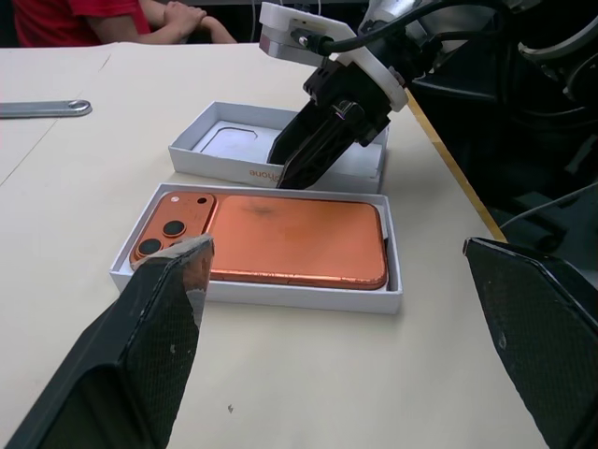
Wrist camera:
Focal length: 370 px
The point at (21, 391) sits 7.3 inches from the camera.
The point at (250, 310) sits 8.7 inches from the camera.
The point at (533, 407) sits 2.9 inches from the camera.
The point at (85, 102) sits 15.9 inches from the camera.
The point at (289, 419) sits 7.0 inches from the camera.
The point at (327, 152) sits 10.6 inches from the camera.
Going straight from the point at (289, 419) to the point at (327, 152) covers 6.9 inches.
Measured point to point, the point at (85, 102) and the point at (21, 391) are 12.9 inches apart.
